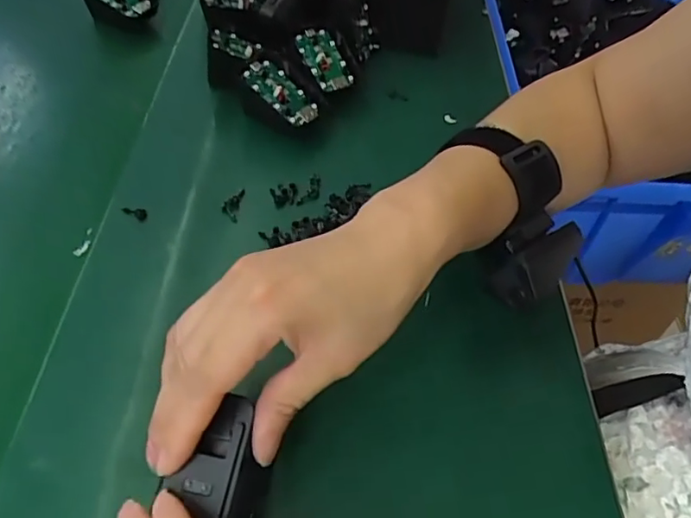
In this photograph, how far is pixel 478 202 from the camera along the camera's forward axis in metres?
0.275

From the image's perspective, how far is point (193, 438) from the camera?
8.97 inches

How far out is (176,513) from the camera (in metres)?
0.214

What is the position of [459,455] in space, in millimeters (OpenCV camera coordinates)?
(63, 108, 311)

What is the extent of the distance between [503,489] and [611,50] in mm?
261

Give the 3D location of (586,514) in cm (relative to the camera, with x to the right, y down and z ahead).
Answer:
(12.3, 13.1, 28.8)

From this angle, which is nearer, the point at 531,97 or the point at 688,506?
the point at 688,506

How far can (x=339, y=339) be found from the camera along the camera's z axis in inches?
9.29

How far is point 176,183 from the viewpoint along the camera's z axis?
2.589 ft

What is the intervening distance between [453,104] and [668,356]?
0.949 feet

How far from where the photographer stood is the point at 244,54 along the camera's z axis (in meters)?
0.446

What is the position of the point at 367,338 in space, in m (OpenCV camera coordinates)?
(0.009, 0.034, 0.242)

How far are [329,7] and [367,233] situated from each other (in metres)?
0.282

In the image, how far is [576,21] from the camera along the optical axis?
753 mm

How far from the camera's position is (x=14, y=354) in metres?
0.686

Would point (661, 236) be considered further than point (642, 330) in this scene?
No

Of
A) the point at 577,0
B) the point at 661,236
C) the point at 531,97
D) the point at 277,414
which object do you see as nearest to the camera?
the point at 277,414

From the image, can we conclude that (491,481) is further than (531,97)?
No

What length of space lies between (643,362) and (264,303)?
268 millimetres

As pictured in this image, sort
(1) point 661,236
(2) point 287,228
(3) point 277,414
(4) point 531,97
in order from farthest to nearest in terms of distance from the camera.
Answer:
(1) point 661,236 > (2) point 287,228 > (4) point 531,97 > (3) point 277,414

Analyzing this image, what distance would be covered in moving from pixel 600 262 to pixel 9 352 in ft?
2.217

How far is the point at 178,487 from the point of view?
236 mm

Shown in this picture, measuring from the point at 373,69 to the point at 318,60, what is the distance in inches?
2.05
